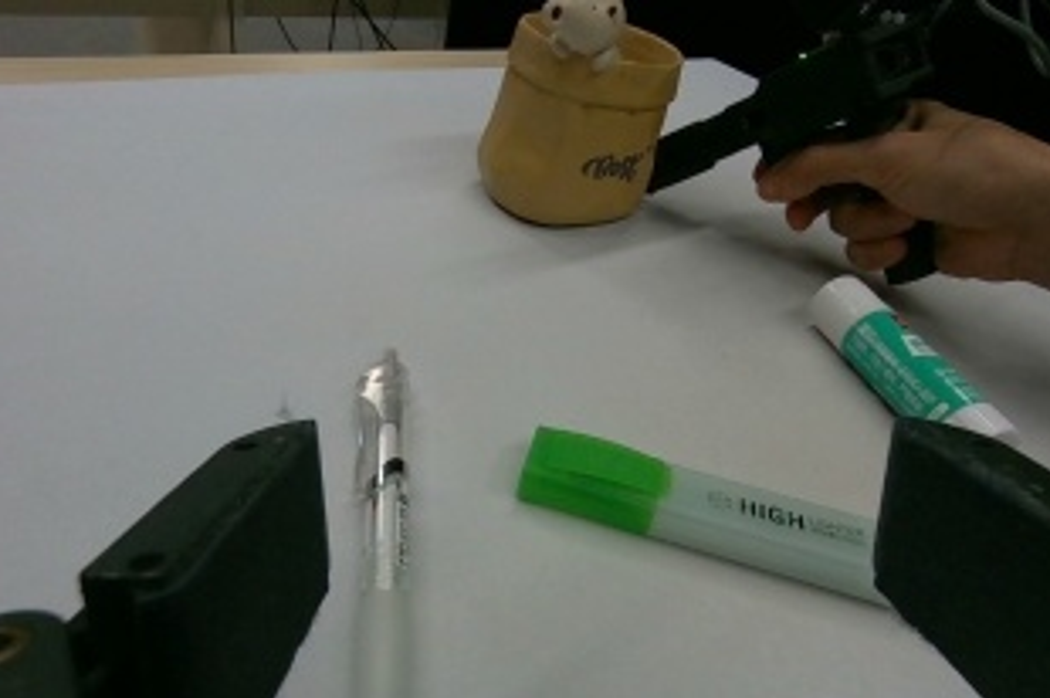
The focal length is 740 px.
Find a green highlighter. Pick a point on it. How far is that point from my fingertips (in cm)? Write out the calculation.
Where the fingertips would meet: at (612, 448), depth ≈ 11.2 cm
Green highlighter: at (726, 513), depth ≈ 20.6 cm
Ahead = object depth - fingertip depth = 20.6 - 11.2 = 9.4 cm
Right of the fingertips ≈ 4.1 cm
Down from the fingertips ≈ 2.4 cm
Distance = √(ahead² + right² + down²) = √(9.4² + 4.1² + 2.4²) = 10.5 cm
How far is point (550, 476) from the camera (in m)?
0.21
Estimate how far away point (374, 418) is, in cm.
22.3
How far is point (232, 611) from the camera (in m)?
0.07
